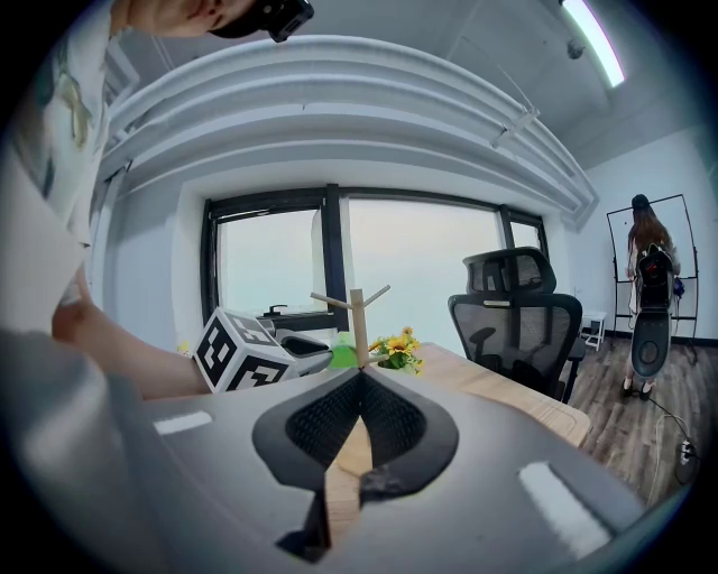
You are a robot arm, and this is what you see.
From this vantage point, how far off is the spot at 294,172? Give it in centimetres. Leave out the unit.
85.9
The spot at 417,334 — depth? Give it in centimetres. Leave out the unit.
118.8
Give an estimate of the distance between the spot at 294,172 and the spot at 343,320. Give it in centimetres. Leave out the unit.
94.5
